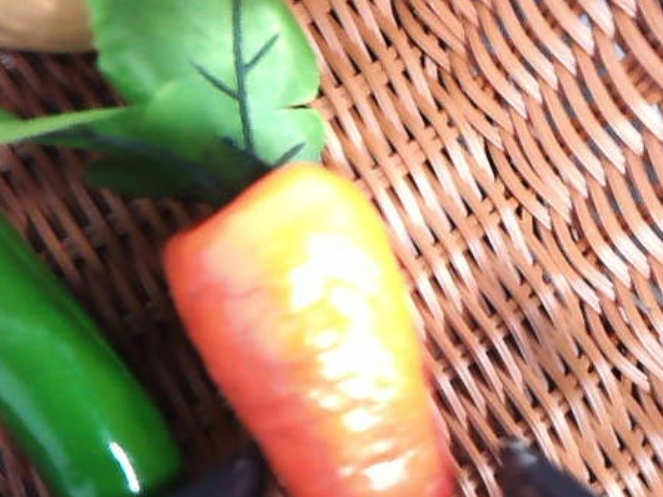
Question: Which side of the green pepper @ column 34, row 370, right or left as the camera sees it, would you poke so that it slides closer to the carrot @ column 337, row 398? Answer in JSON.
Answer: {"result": "left"}

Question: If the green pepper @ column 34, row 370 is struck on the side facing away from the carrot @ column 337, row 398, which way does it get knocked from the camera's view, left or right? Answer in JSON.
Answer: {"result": "right"}

